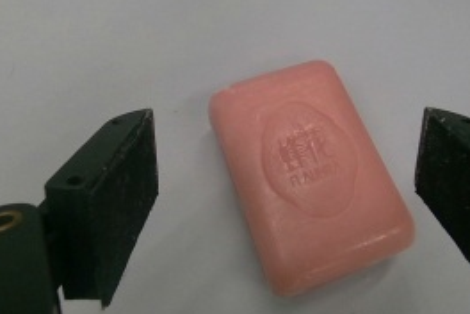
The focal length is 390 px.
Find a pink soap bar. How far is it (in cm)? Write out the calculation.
Location: (330, 222)
Edge pixels: (269, 74), (348, 271)
Span in pixels = sqrt((348 - 269)^2 + (271 - 74)^2) = 212 px
Actual span: about 7.3 cm
Distance = focal length * actual span / span in pixels = 390 * 7.3 / 212 = 13.4 cm
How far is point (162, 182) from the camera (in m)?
0.158
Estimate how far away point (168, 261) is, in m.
0.145
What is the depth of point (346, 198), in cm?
12.8
